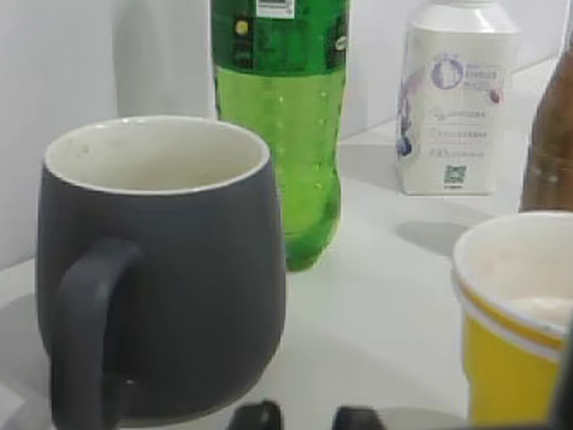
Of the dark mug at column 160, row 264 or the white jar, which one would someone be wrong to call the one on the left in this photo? the white jar
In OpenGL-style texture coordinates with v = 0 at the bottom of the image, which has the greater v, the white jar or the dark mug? the white jar
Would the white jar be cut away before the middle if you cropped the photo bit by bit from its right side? yes
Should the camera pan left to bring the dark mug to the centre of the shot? yes
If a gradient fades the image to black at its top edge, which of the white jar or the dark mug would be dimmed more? the white jar
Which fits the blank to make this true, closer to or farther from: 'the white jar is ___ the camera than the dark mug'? farther from
